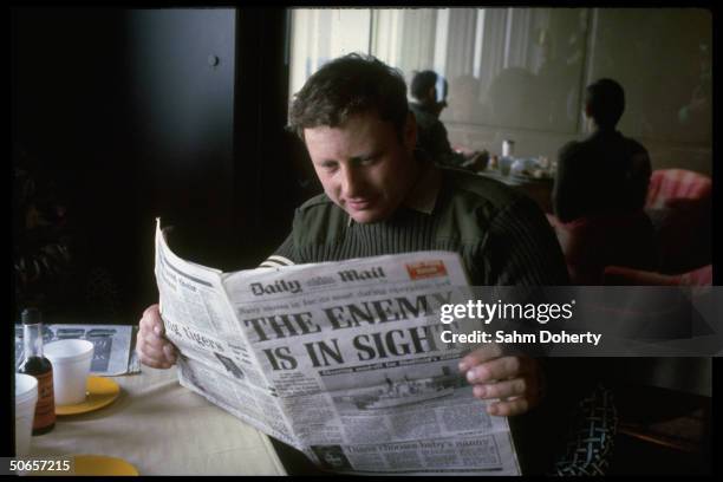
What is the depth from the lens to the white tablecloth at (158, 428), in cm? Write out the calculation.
Edges: (32, 441), (271, 441)
Physical size parallel to the image plane ≈ 33.0 cm
Size in the image = 271 − 32 = 239 px
Focal length ≈ 660 px
Depth = focal length × physical size ÷ size in the image = 660 × 33.0 ÷ 239 = 91.1 cm
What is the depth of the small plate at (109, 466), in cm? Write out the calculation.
Edges: (73, 467), (136, 467)
Physical size parallel to the image plane ≈ 7.8 cm
Size in the image = 136 − 73 = 63 px
Depth = focal length × physical size ÷ size in the image = 660 × 7.8 ÷ 63 = 81.7 cm
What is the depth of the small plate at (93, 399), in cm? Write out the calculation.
Edges: (62, 417), (107, 376)
Physical size parallel to the image plane ≈ 9.2 cm
Size in the image = √((107 − 62)² + (417 − 376)²) = 61 px
Depth = focal length × physical size ÷ size in the image = 660 × 9.2 ÷ 61 = 99.5 cm
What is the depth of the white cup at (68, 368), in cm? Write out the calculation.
Edges: (68, 338), (68, 405)
Physical size parallel to the image plane ≈ 9.8 cm
Size in the image = 405 − 338 = 67 px
Depth = focal length × physical size ÷ size in the image = 660 × 9.8 ÷ 67 = 96.5 cm
